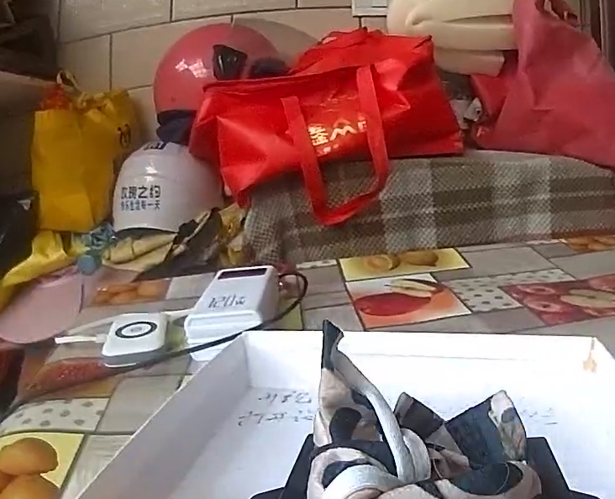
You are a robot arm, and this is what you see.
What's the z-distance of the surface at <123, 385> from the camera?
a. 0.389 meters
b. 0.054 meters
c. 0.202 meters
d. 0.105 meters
a.
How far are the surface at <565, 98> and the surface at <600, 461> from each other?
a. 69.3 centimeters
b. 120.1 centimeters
a.
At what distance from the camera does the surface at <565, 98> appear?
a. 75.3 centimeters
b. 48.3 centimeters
a.
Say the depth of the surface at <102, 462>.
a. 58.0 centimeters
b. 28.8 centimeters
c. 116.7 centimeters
b.
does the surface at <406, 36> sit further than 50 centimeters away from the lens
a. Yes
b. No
a.
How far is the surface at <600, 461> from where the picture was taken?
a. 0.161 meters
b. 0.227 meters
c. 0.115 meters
b.
